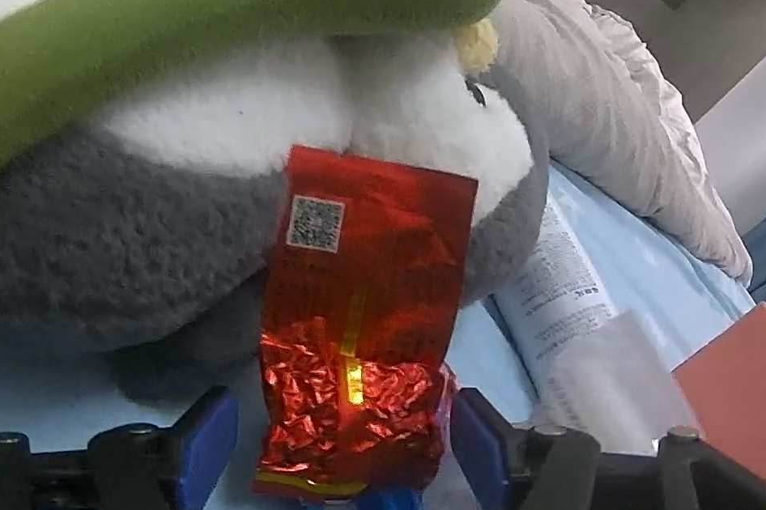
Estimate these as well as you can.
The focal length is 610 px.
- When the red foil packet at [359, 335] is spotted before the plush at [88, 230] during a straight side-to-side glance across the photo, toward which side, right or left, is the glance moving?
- left
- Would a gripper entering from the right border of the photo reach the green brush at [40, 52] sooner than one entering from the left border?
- no
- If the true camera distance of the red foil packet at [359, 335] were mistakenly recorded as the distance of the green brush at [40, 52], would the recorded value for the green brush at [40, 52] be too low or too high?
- too high
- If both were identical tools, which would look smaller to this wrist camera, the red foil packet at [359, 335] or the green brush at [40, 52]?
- the red foil packet
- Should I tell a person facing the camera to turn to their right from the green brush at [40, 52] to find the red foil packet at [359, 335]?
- no
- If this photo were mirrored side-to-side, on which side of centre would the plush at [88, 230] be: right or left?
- right
